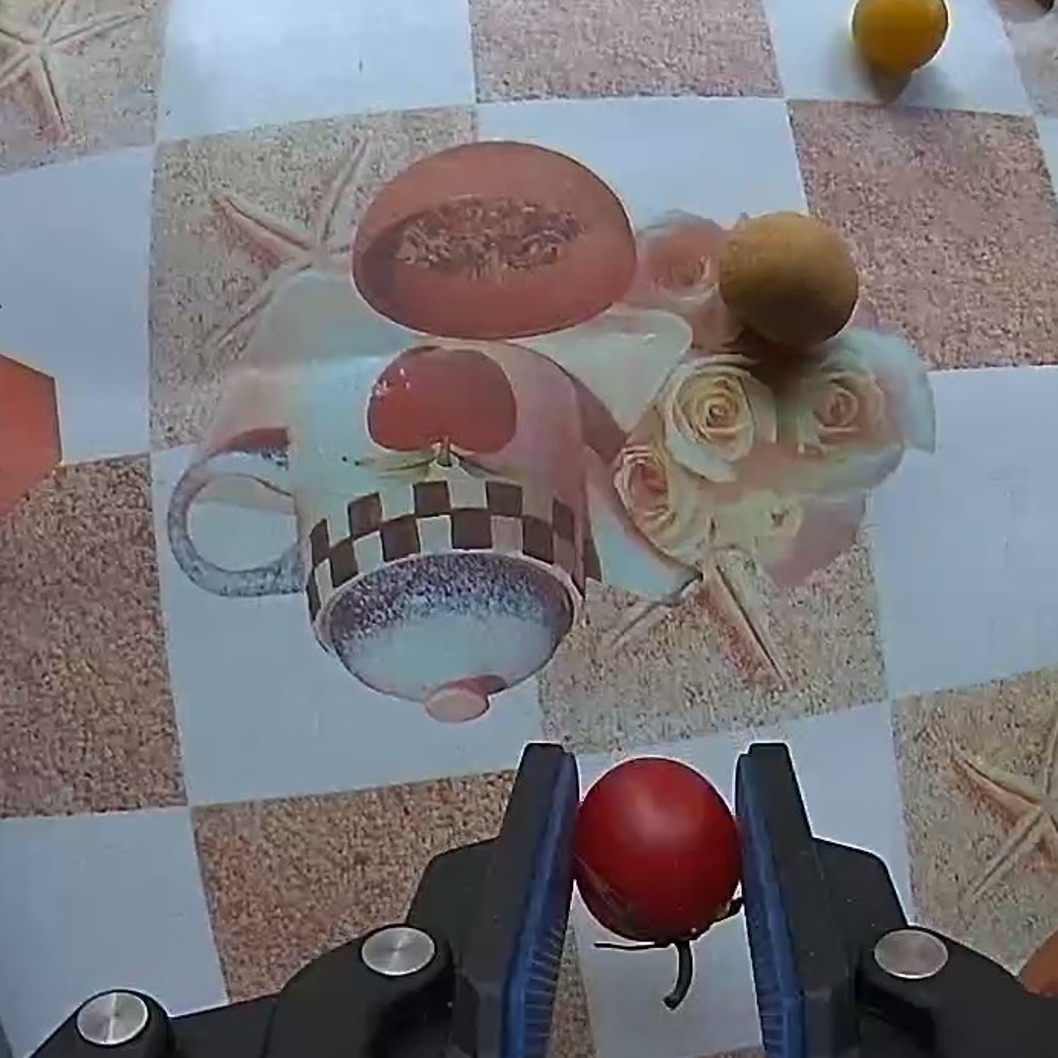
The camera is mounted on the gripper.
Q1. Suppose the yellow tomato at (x=898, y=25) was accidentally set down in the red cherry tomato at (x=658, y=843)'s spot. To return it, should it go right or left in this view?
A1. Right.

Q2. If the camera had to face the brown longan squarely, which way would it rotate, left or right?
A2. Right.

Q3. After rotating this photo by 360 degrees, is the red cherry tomato at (x=658, y=843) to the right or left of the yellow tomato at (x=898, y=25)?
A3. Left.

Q4. Would the right arm have the shorter reach to the brown longan, if arms stood at the photo's left and right edges?
A4. Yes.

Q5. Would the camera flash's light be weaker by the time it reached the yellow tomato at (x=898, y=25) than at the red cherry tomato at (x=658, y=843)?
A5. Yes.

Q6. If the red cherry tomato at (x=658, y=843) were picked up and set down right beside the brown longan, would it have moved mostly away from the camera or toward the camera?
A6. Away from the camera.

